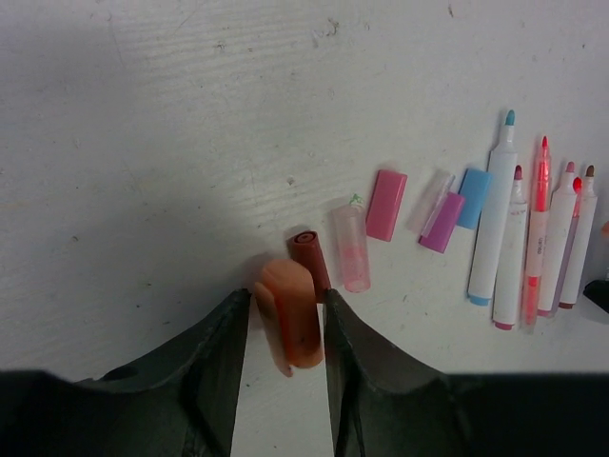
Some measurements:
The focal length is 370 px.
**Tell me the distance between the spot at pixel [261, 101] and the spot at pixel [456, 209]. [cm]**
11.0

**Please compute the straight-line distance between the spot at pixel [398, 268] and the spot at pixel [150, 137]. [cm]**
13.0

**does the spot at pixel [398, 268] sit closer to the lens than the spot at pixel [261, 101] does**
nope

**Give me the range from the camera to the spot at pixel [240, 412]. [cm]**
17.0

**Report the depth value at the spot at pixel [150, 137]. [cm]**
11.6

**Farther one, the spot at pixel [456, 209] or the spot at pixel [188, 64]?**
spot at pixel [456, 209]

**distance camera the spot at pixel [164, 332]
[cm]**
13.9

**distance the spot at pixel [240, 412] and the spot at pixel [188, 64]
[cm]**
14.7

